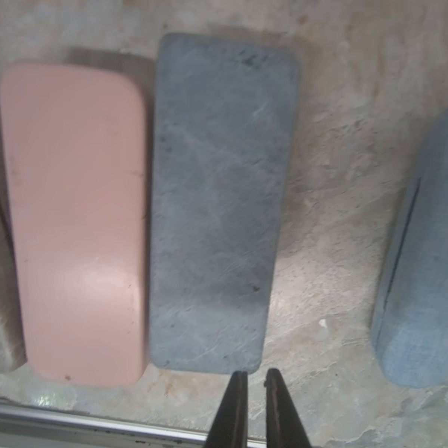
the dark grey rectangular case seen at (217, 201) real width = 2.6 in
